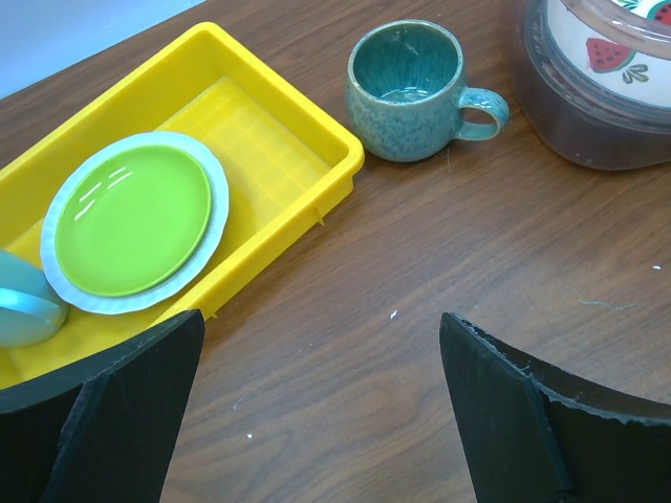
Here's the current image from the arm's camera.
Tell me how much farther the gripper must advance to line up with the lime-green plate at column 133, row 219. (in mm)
194
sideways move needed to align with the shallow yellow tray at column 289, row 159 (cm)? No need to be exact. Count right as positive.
-4
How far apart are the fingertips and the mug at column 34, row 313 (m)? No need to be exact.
0.28
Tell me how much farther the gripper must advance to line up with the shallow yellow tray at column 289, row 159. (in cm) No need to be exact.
26
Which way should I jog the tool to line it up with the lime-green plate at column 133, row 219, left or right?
left
